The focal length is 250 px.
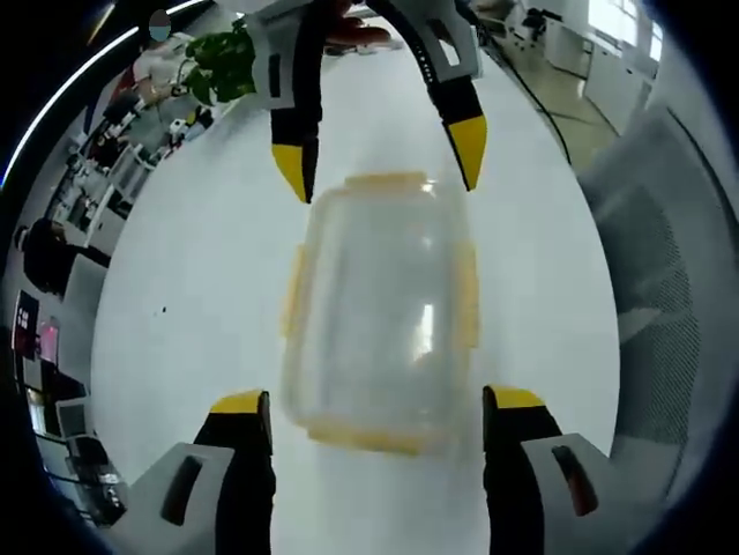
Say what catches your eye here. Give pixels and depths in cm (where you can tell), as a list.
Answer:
- clear plastic food container (381, 312)
- grey mesh chair (670, 289)
- green plant (225, 64)
- white table (196, 289): 27.5 cm

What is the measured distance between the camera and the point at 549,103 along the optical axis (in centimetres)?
123.4

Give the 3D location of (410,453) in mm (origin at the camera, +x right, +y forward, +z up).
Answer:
(28, 162, -142)

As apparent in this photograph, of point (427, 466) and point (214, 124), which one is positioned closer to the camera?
point (427, 466)

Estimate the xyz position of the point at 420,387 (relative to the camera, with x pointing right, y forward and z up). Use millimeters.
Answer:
(36, 181, -87)

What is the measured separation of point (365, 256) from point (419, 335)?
0.298ft

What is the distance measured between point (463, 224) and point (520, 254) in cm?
6.3

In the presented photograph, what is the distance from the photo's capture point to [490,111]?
0.931ft

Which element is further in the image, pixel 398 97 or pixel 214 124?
pixel 214 124

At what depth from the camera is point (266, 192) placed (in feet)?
1.01

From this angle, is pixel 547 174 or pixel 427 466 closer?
pixel 427 466

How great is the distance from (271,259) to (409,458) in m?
0.24

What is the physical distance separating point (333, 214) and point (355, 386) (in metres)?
0.18

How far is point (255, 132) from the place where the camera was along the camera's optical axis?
1.307 feet

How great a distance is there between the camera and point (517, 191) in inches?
8.88

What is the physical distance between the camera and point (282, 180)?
0.31 m

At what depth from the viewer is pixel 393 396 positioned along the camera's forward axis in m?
0.18

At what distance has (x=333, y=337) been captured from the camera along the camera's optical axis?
0.696 feet
